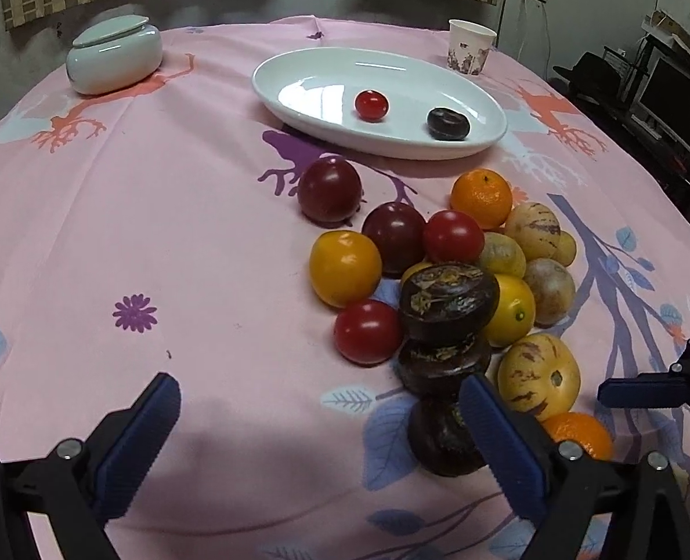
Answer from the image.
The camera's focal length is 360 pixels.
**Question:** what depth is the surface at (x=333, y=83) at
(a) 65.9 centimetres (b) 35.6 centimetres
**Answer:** (b)

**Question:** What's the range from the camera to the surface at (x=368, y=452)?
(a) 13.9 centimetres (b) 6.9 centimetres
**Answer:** (a)

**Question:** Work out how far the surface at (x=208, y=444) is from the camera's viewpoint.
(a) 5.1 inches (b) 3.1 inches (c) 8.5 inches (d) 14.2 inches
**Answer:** (a)

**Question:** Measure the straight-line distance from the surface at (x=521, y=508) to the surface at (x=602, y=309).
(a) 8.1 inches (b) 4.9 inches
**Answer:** (a)

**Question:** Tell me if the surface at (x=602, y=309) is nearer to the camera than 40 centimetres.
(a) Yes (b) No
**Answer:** (a)

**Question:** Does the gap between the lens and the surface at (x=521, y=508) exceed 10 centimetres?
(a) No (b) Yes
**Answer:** (a)

